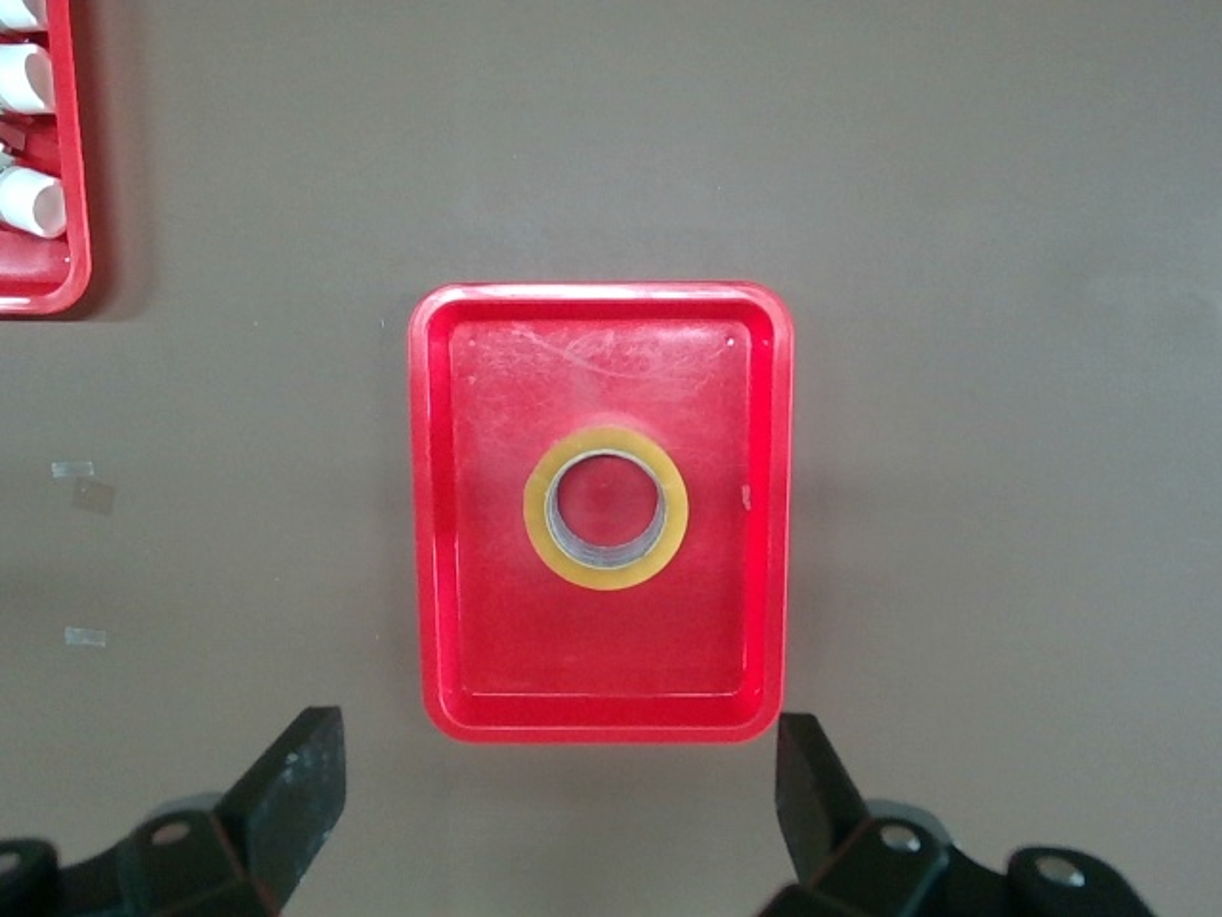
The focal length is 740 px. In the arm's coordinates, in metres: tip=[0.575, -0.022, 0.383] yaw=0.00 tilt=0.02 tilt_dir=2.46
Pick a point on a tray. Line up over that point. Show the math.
Tray: at (449, 648)
Going straight down, the gripper lands at: (605, 488)
Error right in the image ~ -0.119 m
Error up in the image ~ -0.118 m
Image right, in the arm's axes = (cos(yaw), sin(yaw)) = (cos(0.00), sin(0.00)) = (1.000, 0.000)
Image up, in the arm's axes = (-sin(yaw), cos(yaw)) = (0.000, 1.000)
Move = error right * image right + error up * image up = -0.119 * (1.000, 0.000) + (-0.118) * (0.000, 1.000) = (-0.119, -0.118) m
Goal = tip + move = (0.575, -0.022) + (-0.119, -0.118) = (0.456, -0.140) m
Distance to move = sqrt((-0.119)**2 + (-0.118)**2) = 0.168 m
Lined up before moving (within 0.02 m)? 0.168 >= 0.02, so no
